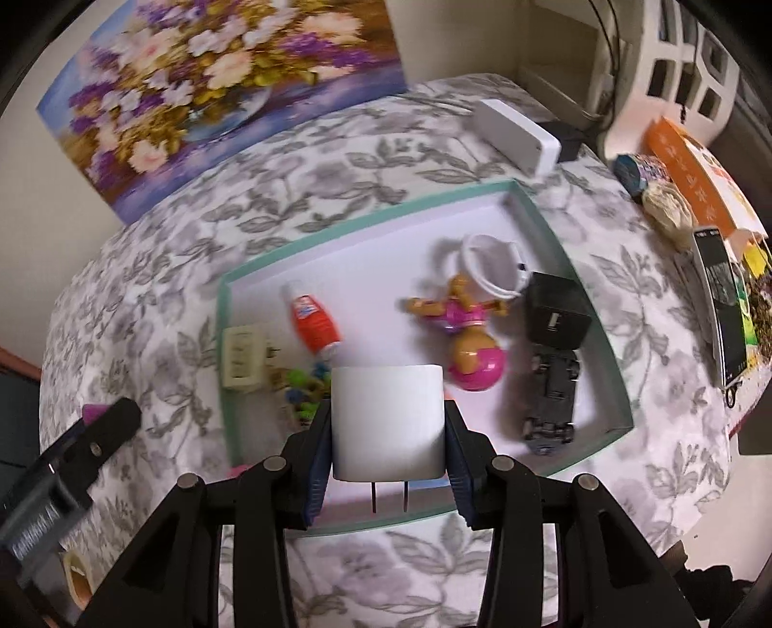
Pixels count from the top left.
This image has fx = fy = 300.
Now determine: the flowered cloth at pixel x=338, y=160 or the teal tray at pixel x=601, y=338, which is farther from the camera?
The flowered cloth.
For a 7 cm opening, is the white plug adapter at pixel x=387, y=423 narrow enough? Answer yes or no.
Yes.
